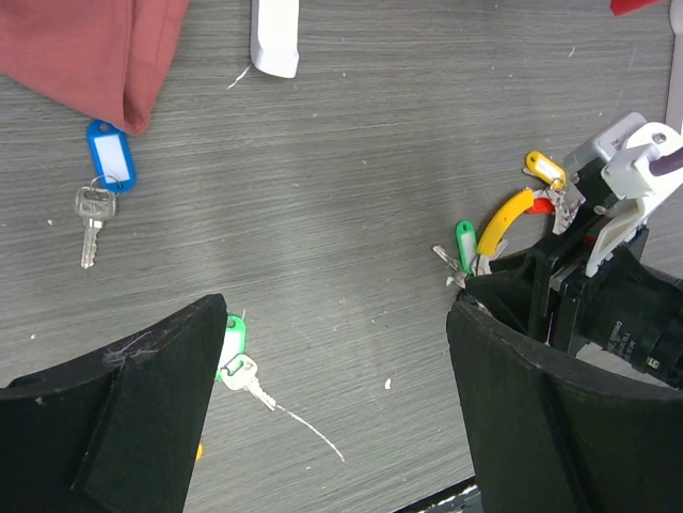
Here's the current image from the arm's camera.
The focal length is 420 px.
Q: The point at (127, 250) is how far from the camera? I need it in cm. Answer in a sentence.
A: Relative to the camera, the point at (127, 250) sits at a depth of 27.7 centimetres.
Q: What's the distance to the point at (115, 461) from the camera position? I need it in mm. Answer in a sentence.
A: Measured from the camera, the point at (115, 461) is 77 millimetres away.
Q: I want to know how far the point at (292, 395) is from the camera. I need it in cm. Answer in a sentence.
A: The depth of the point at (292, 395) is 32.5 centimetres.
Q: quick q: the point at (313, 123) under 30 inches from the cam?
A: Yes
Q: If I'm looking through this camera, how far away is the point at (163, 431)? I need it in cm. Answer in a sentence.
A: The z-distance from the camera to the point at (163, 431) is 9.8 centimetres.
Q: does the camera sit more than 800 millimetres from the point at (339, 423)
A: No
